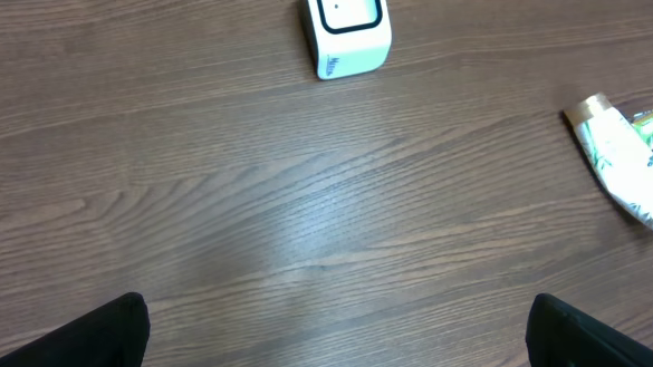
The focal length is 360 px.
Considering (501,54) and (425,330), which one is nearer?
(425,330)

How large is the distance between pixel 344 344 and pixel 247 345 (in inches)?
4.12

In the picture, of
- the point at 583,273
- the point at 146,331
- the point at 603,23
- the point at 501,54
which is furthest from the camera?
the point at 603,23

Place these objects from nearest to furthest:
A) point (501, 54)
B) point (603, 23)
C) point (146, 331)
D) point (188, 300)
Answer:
point (146, 331) < point (188, 300) < point (501, 54) < point (603, 23)

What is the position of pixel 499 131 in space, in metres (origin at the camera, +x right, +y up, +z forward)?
(0.230, 0.070, 0.476)

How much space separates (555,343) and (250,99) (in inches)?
16.23

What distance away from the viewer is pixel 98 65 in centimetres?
42.5

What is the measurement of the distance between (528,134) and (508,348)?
274mm

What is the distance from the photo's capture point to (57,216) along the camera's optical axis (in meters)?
0.385

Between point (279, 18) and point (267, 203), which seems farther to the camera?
point (279, 18)

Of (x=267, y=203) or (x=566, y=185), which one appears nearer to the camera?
(x=267, y=203)

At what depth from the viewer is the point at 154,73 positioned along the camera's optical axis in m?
0.431

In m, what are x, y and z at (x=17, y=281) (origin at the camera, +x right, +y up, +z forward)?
(-0.313, -0.100, 0.367)

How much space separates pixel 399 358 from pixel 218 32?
1.453 ft

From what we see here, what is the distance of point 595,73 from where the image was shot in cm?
51.7

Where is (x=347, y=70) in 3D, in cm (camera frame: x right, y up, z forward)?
(2.6, 13.9, 44.8)

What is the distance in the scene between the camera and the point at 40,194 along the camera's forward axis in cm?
38.7

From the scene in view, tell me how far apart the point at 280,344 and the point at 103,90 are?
0.350m

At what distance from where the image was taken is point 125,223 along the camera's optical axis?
392 mm

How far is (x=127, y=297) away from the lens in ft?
0.292

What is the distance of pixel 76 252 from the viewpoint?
0.380m

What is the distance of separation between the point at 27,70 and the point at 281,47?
290mm

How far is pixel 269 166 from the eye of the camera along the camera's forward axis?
1.396ft
